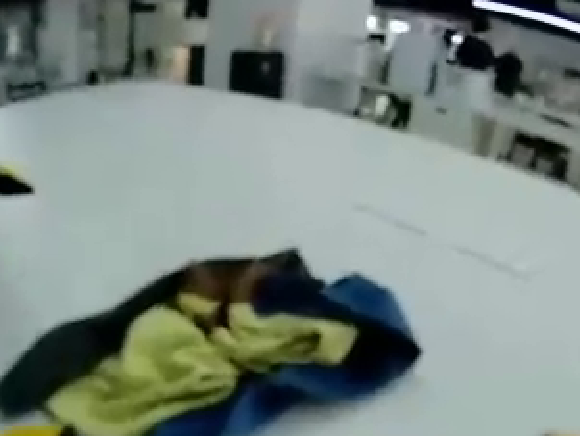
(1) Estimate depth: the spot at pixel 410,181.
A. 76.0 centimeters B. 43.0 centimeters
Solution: A
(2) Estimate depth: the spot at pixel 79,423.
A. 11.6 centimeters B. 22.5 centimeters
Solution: B
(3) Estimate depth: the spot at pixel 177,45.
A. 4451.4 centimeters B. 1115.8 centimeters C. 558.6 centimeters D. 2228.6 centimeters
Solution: C
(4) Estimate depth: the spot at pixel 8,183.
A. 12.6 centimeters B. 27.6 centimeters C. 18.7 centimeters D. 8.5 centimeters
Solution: B
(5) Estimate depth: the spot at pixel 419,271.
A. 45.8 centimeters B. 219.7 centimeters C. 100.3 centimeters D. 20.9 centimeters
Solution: A
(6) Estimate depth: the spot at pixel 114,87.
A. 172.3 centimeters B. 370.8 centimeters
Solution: A
